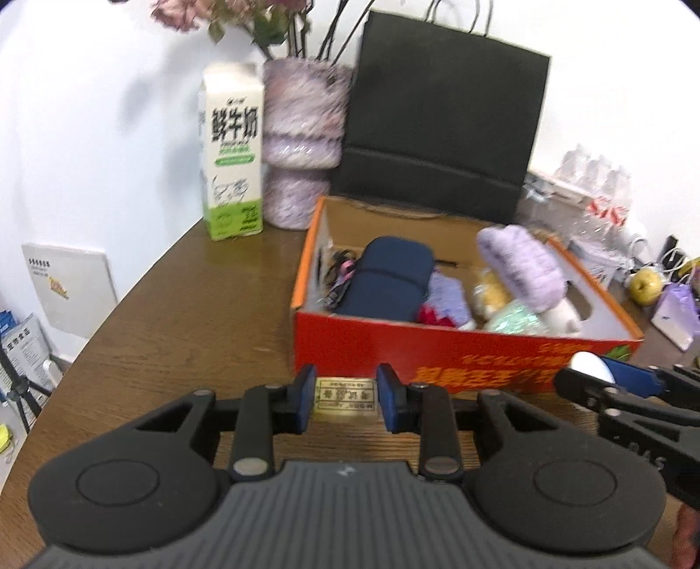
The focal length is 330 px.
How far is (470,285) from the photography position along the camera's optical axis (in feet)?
1.286

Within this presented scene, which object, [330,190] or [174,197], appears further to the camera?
[174,197]

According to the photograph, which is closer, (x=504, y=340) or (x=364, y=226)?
(x=504, y=340)

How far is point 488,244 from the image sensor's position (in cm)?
30.7

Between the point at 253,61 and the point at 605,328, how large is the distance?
2.027 feet

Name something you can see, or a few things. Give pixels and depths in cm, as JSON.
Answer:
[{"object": "black paper bag", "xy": [442, 118], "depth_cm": 36.8}, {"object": "small tan labelled block", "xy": [346, 394], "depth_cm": 12.8}, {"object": "milk carton", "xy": [232, 158], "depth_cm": 36.0}, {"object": "red cardboard box", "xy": [438, 346], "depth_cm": 20.7}]

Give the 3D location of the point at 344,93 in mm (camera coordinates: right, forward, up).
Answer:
(-3, 367, 255)

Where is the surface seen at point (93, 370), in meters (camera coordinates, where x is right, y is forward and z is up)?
(-0.213, 0.207, -0.066)

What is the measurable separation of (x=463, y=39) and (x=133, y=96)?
57.1 centimetres

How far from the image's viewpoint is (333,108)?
37.0 cm

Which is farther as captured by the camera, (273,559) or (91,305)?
(91,305)

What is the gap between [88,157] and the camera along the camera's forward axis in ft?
1.626

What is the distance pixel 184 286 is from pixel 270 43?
1.025ft

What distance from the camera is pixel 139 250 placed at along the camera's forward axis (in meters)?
0.622

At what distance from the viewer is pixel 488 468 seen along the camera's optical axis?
0.056m

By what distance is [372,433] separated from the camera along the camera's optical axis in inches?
8.22

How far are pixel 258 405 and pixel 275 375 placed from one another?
16.1 centimetres

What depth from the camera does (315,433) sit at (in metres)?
0.203
